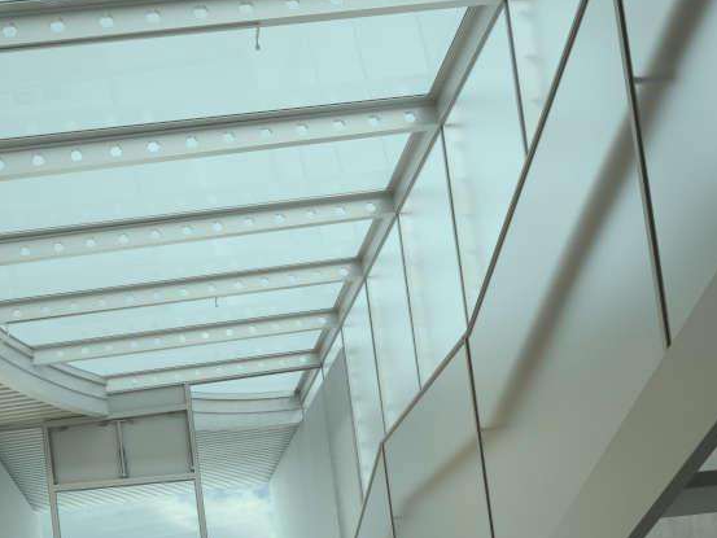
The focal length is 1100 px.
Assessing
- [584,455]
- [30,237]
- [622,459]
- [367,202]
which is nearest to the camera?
[622,459]

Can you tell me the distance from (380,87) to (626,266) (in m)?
6.98

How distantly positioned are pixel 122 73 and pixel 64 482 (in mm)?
7924

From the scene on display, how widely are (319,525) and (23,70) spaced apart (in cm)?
863

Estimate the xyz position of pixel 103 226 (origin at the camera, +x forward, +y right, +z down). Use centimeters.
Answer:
(1087, -238, -37)

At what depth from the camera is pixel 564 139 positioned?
3.15 meters

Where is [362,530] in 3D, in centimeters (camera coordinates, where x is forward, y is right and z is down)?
(599, 3, 139)

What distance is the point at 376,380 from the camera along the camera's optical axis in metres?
12.7

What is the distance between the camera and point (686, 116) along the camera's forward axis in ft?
8.22

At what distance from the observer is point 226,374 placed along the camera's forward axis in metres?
15.9

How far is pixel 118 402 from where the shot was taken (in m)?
15.5

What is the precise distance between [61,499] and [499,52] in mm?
9204

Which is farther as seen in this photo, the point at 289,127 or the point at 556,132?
the point at 289,127

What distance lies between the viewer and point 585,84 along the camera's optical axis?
3020mm

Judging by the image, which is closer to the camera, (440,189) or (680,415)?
(680,415)

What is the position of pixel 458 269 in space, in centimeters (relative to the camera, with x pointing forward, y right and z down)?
(950, 81, 2)

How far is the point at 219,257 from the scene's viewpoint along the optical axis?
12218mm

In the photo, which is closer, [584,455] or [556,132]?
[584,455]

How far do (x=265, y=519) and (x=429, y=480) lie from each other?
11.0 metres

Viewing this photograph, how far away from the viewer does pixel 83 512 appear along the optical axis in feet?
48.5

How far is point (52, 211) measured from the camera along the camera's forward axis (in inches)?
410

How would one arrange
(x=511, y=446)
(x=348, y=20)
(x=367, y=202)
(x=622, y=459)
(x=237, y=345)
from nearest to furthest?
(x=622, y=459) < (x=511, y=446) < (x=348, y=20) < (x=367, y=202) < (x=237, y=345)

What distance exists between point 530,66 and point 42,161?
401 centimetres
